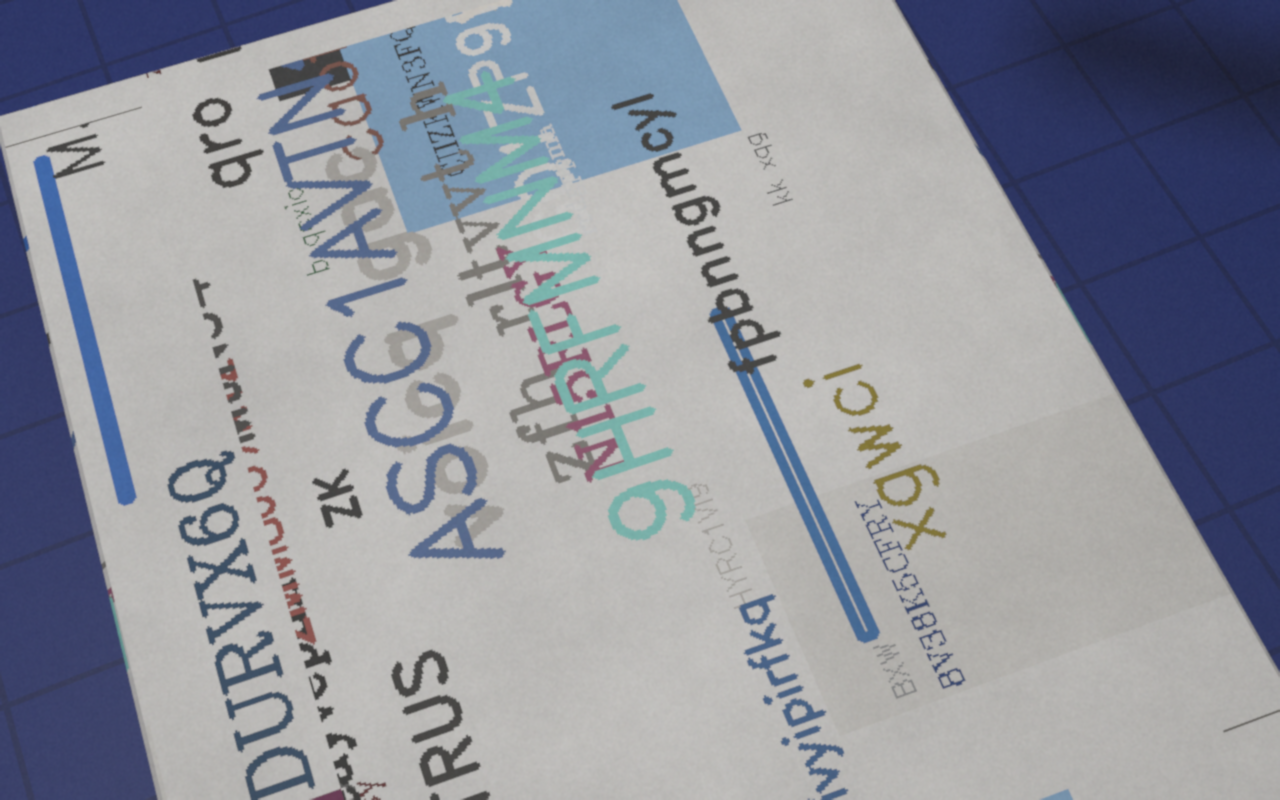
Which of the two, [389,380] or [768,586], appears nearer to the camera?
[768,586]

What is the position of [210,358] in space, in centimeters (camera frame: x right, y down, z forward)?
(-7.1, -0.7, 31.0)

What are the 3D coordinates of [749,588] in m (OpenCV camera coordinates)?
(0.017, 0.029, 0.287)

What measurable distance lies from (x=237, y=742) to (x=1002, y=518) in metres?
0.121

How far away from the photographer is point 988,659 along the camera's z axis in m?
0.280

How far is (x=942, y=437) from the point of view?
0.299 meters

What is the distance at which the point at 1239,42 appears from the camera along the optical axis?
0.391m

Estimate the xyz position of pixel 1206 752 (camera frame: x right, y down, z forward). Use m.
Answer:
(0.082, 0.051, 0.271)

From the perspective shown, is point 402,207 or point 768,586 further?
point 402,207

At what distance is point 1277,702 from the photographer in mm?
275

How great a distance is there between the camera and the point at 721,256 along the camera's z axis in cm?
31.7

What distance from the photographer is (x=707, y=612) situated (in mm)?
285

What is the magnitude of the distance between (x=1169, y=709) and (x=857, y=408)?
0.219 ft

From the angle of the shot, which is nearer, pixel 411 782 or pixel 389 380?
pixel 411 782

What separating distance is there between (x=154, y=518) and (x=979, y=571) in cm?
12.9

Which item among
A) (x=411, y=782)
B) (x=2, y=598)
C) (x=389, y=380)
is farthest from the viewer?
(x=2, y=598)

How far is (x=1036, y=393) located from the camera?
302mm

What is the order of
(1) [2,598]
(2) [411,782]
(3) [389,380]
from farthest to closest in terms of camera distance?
(1) [2,598] > (3) [389,380] > (2) [411,782]

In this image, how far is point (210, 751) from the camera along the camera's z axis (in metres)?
0.276

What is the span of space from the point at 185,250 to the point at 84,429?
0.121 ft

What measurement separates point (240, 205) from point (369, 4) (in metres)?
0.094

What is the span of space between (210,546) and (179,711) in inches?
1.07

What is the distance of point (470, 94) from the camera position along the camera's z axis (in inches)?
13.24
